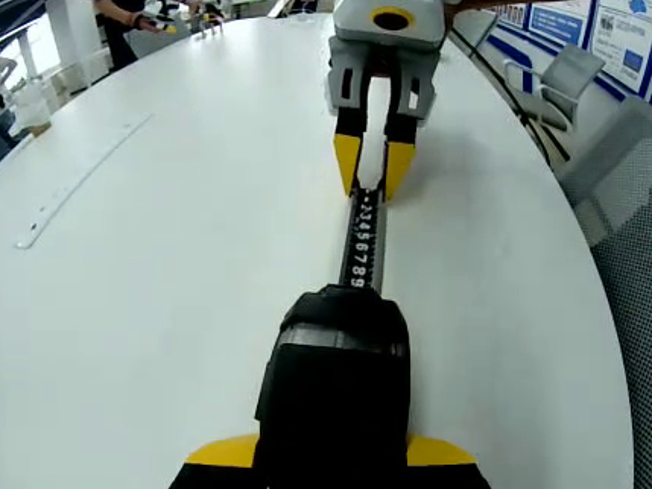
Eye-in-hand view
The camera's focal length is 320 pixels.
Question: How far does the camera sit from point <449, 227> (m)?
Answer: 0.247 m

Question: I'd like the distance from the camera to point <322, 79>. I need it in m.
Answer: 0.509 m

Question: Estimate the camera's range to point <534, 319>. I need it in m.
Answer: 0.186 m

